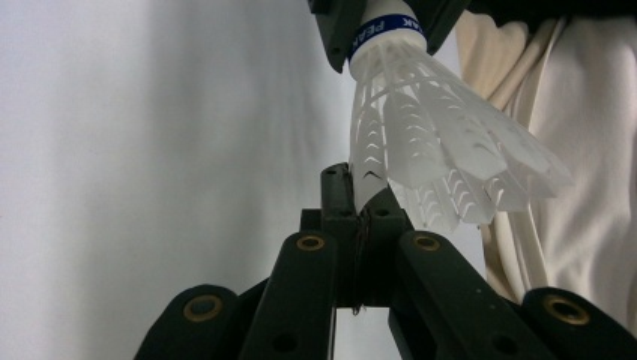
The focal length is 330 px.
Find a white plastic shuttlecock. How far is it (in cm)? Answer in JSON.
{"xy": [463, 164], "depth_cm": 7.2}
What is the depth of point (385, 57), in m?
0.082
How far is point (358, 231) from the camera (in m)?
0.083
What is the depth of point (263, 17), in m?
0.197
